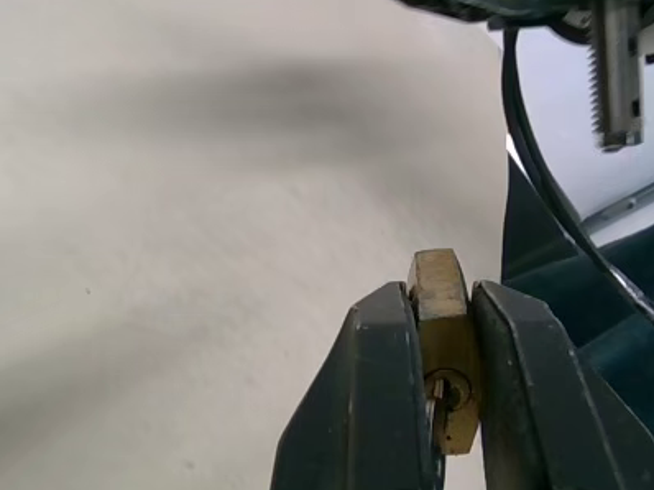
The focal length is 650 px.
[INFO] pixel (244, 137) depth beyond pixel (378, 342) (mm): 195
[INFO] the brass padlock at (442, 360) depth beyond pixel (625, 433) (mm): 28
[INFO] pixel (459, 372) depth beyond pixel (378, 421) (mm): 25
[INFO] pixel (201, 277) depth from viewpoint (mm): 219
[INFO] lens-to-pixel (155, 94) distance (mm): 247
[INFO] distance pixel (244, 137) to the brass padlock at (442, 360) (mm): 197
